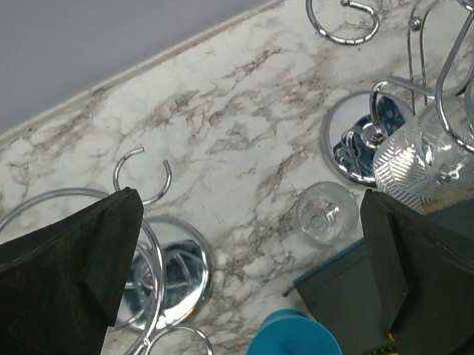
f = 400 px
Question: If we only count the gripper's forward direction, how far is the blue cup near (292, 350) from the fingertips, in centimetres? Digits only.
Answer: 0.7

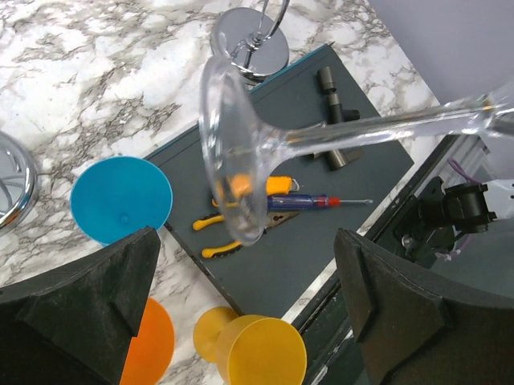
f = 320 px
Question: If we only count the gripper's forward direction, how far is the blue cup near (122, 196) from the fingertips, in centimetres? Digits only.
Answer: 13.5

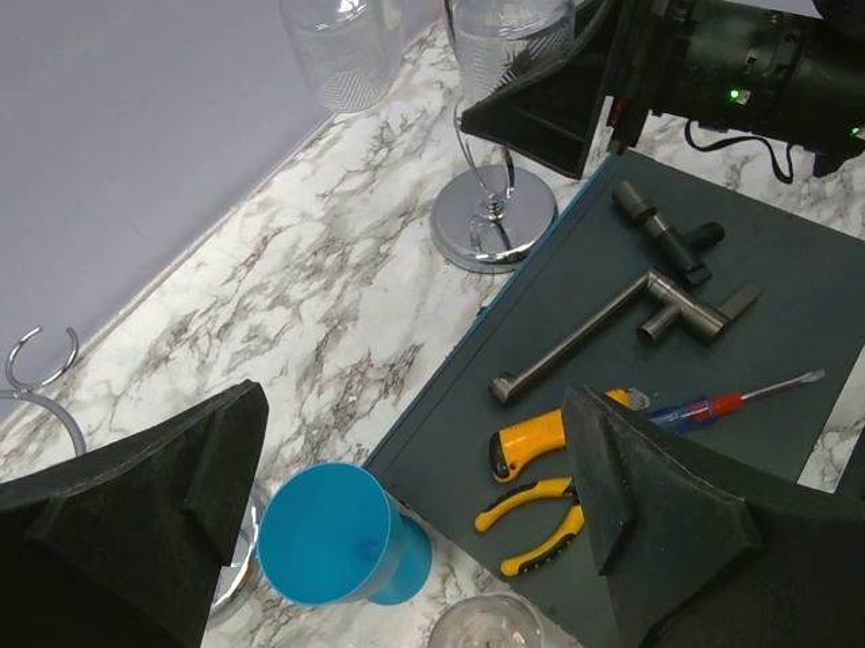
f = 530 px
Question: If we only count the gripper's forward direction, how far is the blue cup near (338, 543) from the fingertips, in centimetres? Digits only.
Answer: 4.8

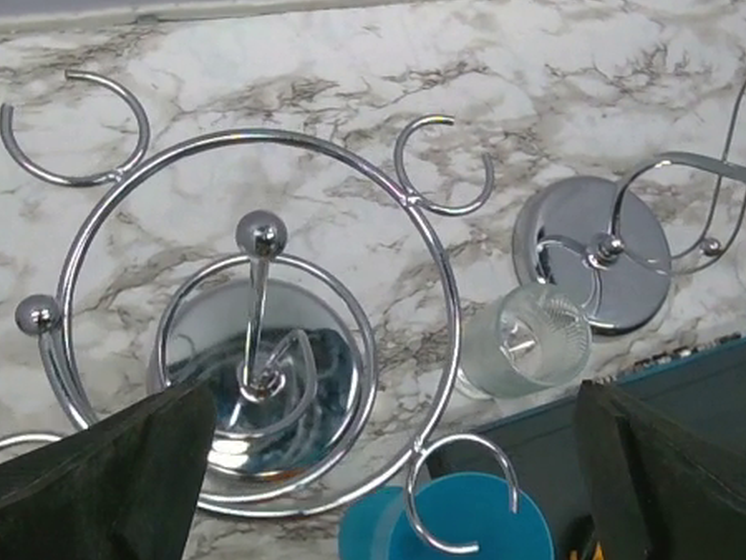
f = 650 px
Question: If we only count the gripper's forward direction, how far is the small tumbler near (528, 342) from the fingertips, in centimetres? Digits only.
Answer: 19.7

